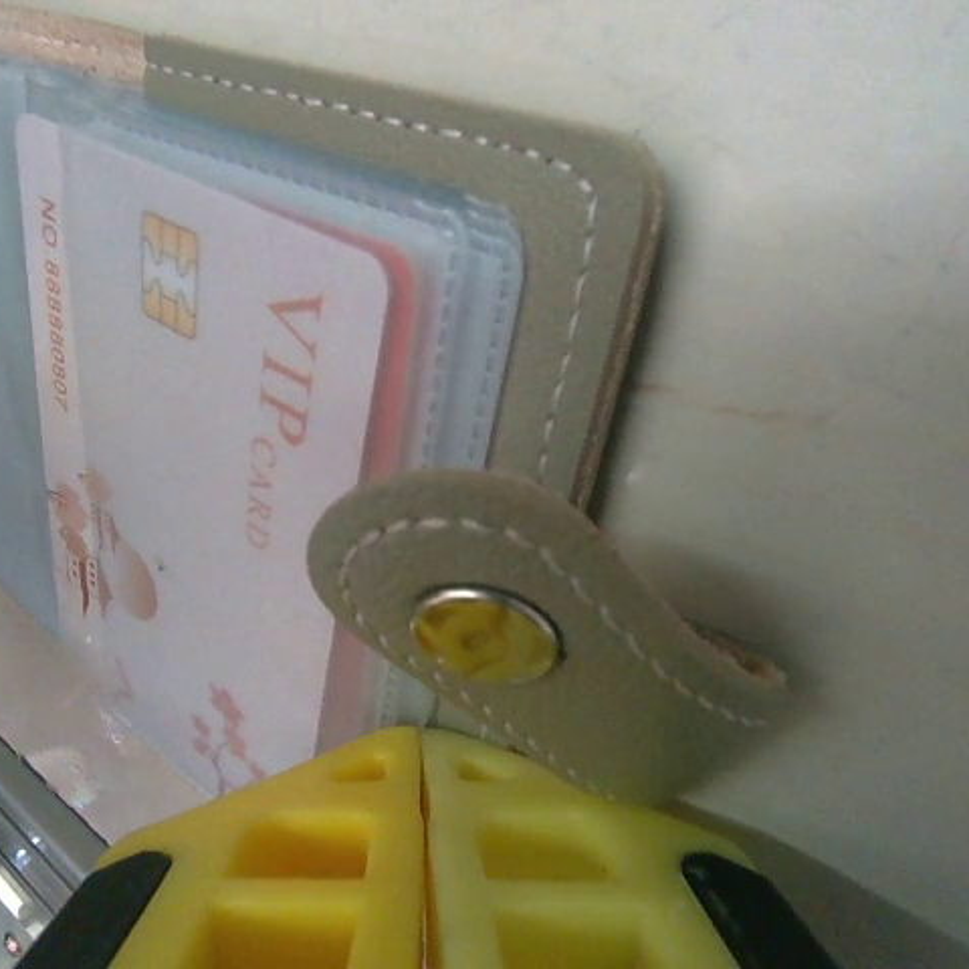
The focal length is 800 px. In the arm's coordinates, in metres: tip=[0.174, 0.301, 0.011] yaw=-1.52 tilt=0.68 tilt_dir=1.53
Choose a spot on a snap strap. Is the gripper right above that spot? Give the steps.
Snap strap: pixel (525, 624)
Where the gripper would land: (438, 760)
Offset right in the picture ≈ 0.020 m
Offset up in the picture ≈ 0.036 m
Picture right, in the arm's axes = (cos(yaw), sin(yaw)) = (cos(-1.52), sin(-1.52)) = (0.051, -0.999)
Picture up, in the arm's axes = (-sin(yaw), cos(yaw)) = (0.999, 0.051)
Move = offset right × picture right + offset up × picture up = 0.020 × (0.051, -0.999) + 0.036 × (0.999, 0.051) = (0.037, -0.018) m
Target = tip + move = (0.174, 0.301) + (0.037, -0.018) = (0.211, 0.283) m
Distance to move = √(0.037² + (-0.018)²) = 0.041 m
Lined up (within 0.02 m)? 0.041 ≥ 0.02, so no
